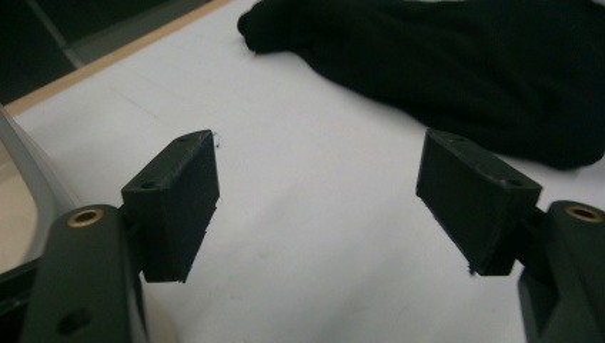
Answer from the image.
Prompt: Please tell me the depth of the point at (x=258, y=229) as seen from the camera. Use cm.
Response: 17.3

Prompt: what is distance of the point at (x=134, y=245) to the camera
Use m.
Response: 0.071

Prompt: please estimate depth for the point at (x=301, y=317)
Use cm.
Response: 13.7

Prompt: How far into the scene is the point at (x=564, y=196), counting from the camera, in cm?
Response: 15.3

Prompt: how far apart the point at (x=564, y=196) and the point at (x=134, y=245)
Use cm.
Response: 18.8

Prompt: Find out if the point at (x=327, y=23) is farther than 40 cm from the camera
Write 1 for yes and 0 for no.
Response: 0

